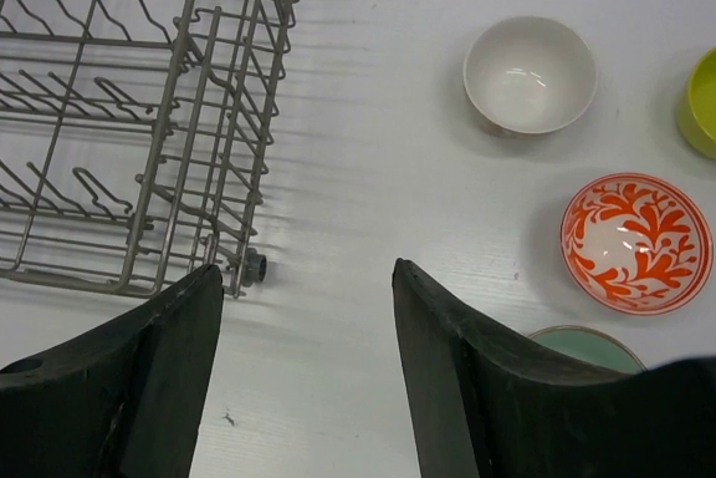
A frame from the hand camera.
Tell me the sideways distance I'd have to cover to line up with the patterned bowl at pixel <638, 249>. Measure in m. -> 0.278 m right, approximately.
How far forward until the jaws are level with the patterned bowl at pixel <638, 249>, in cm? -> 16.2 cm along the approach axis.
